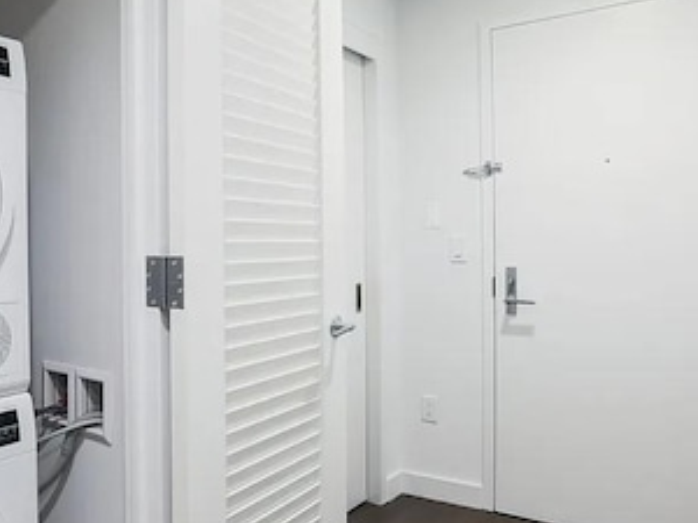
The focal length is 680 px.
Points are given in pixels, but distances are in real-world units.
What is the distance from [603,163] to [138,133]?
6.82 ft

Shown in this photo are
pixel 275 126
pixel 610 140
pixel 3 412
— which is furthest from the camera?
pixel 610 140

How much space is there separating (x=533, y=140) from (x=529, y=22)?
515mm

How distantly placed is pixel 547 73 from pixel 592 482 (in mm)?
1724

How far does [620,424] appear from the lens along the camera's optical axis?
295 centimetres

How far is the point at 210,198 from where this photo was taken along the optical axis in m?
1.56

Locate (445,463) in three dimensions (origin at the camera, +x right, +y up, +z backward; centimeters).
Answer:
(43, -95, -332)

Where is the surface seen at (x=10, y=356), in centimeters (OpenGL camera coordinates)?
(-81, -23, -152)

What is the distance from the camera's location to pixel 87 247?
1779 mm

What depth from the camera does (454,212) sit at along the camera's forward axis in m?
3.25

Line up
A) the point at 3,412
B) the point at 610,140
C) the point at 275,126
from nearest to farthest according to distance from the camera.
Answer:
the point at 3,412, the point at 275,126, the point at 610,140

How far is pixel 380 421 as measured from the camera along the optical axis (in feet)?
10.7

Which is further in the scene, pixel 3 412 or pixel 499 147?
pixel 499 147

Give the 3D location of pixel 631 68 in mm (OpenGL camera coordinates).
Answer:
(1105, 777, -2881)

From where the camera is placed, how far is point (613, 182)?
293 cm

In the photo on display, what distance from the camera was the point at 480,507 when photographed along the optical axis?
3236 millimetres

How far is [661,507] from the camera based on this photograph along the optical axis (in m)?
2.89

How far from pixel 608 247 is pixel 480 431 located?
3.24ft

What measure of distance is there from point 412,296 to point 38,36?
2084mm

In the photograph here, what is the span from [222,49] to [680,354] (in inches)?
86.0

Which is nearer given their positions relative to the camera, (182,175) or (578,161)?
(182,175)

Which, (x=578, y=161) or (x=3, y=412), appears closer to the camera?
(x=3, y=412)

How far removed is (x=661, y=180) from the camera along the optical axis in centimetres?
285
